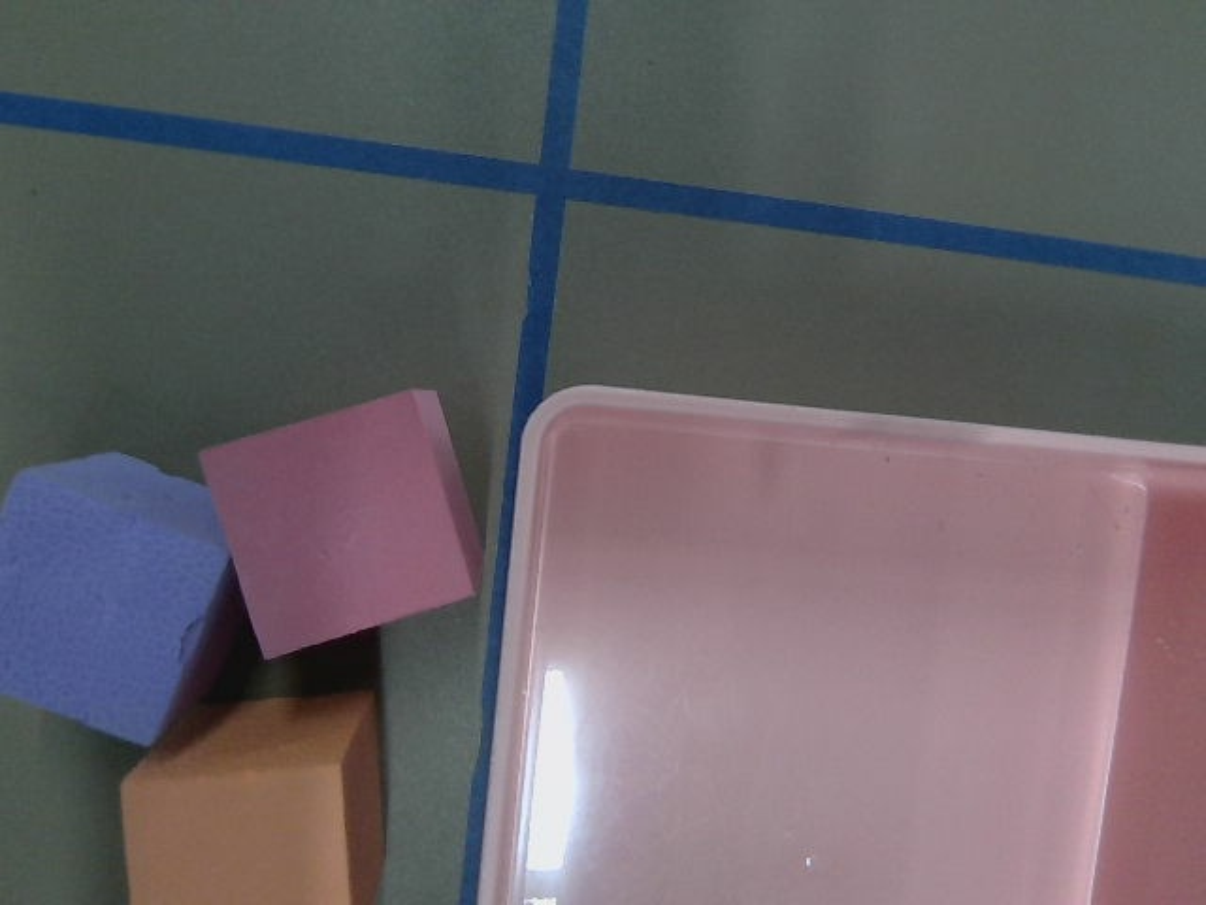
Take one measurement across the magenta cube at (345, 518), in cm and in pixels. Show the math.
Real size ≈ 5.9 cm
Endpoints: (316, 420), (378, 625)
Size in pixels = √((378 - 316)² + (625 - 420)²) = 214 px
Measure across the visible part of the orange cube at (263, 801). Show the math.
Real size ≈ 7.6 cm
Endpoints: (123, 808), (379, 797)
Size in pixels = √((379 - 123)² + (808 - 797)²) = 256 px
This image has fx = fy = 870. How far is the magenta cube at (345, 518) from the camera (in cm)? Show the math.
Distance = focal length · real size / size in pixels = 870 · 5.9 / 214 = 24.0 cm
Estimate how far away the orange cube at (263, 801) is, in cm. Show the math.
Distance = focal length · real size / size in pixels = 870 · 7.6 / 256 = 25.8 cm
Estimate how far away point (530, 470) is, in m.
0.198
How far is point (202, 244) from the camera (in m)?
0.283
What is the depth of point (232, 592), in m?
0.256
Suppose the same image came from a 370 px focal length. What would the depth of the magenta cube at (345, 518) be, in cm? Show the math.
Distance = focal length · real size / size in pixels = 370 · 5.9 / 214 = 10.2 cm
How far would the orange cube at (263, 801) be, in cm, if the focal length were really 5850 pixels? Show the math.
Distance = focal length · real size / size in pixels = 5850 · 7.6 / 256 = 173.7 cm
